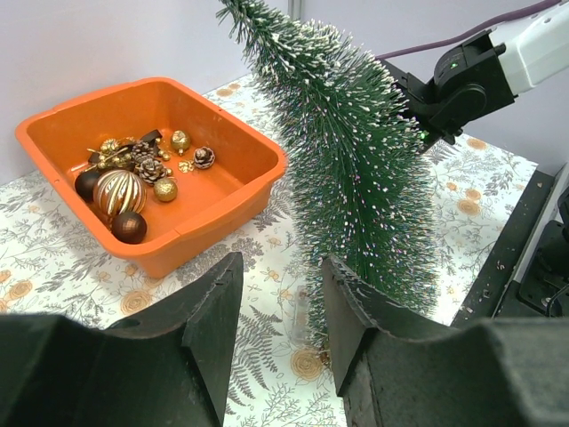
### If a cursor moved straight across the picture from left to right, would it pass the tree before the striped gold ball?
No.

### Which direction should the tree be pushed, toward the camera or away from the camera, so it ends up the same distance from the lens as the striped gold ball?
Away from the camera.

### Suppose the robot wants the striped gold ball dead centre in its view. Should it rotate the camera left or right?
Left.

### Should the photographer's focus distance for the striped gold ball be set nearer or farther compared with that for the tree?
Farther.

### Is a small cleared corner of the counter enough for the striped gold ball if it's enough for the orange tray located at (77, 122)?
Yes.

